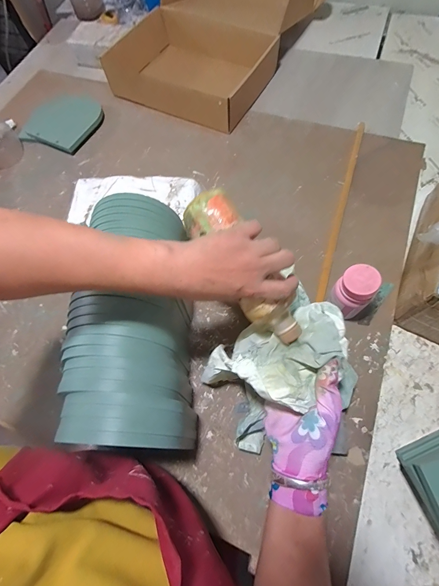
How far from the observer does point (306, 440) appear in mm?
293

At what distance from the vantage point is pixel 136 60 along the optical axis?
80.1 centimetres

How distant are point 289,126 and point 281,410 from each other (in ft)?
2.14

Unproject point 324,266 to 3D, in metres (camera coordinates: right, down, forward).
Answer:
(0.197, -0.049, 0.528)

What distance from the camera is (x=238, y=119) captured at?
704 millimetres

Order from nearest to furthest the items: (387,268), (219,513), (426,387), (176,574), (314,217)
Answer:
(176,574), (219,513), (426,387), (387,268), (314,217)

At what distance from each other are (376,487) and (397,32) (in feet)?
3.70

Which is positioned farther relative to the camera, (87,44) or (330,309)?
(87,44)

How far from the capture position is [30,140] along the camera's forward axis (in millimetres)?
735

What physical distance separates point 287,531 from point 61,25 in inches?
56.49

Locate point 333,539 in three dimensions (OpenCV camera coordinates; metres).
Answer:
(0.149, 0.321, 0.363)

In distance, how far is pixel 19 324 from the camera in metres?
0.53

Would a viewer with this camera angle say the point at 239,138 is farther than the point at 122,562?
Yes

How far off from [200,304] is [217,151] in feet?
1.27

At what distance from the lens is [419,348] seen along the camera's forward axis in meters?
0.48

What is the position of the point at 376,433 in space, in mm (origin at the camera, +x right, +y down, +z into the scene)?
(239, 214, 426)

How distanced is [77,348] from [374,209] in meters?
0.59

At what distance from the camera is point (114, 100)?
784 mm

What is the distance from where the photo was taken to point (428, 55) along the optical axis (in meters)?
0.77

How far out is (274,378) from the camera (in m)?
0.32

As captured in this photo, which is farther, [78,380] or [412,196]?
[412,196]

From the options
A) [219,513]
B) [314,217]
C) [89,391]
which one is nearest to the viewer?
[89,391]

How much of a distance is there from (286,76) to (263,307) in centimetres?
75.2
